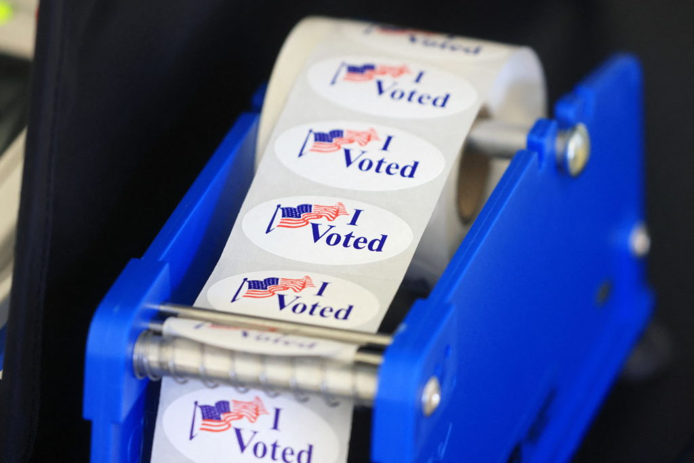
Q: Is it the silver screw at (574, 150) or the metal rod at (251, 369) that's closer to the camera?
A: The metal rod
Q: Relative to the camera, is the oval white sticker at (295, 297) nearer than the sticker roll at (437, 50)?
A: Yes
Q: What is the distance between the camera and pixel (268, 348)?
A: 0.390 m
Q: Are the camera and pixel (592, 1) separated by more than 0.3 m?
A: Yes
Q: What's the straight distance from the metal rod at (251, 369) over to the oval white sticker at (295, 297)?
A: 0.032 m
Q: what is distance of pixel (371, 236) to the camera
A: 0.431 m
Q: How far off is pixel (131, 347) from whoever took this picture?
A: 0.405 m
